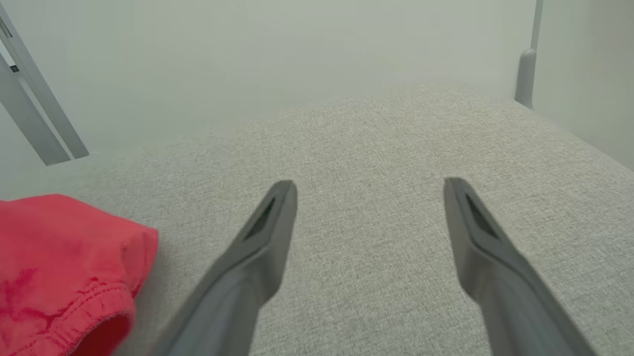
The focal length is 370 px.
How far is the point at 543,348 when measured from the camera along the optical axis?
0.192 feet

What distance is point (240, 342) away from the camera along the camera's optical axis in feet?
0.236

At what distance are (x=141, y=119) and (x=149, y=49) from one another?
134 mm

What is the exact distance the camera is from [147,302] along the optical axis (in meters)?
0.239

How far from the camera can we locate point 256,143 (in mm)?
382

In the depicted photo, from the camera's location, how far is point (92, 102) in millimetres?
692

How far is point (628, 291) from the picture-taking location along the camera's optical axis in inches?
7.45

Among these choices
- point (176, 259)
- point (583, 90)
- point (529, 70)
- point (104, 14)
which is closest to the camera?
point (176, 259)

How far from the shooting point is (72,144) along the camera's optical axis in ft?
2.387

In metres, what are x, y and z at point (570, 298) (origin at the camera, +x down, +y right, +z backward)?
(0.067, 0.139, -0.192)

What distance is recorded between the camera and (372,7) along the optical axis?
69.4 centimetres

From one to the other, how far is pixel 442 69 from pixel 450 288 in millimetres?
682

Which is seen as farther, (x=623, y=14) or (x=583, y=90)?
(x=623, y=14)

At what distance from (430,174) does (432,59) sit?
0.571m

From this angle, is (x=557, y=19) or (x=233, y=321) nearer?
(x=233, y=321)

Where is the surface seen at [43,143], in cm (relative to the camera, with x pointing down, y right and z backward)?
(-6.4, -49.7, -71.5)

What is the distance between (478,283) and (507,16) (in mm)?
865

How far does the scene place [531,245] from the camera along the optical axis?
0.728 feet

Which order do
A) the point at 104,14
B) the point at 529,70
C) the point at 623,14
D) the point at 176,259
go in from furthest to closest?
the point at 623,14, the point at 529,70, the point at 104,14, the point at 176,259

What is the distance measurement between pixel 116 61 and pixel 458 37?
2.176 ft

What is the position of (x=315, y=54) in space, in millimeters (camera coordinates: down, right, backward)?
(-242, -2, -724)

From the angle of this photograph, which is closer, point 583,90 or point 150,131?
point 150,131

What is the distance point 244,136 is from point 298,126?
5.8 centimetres
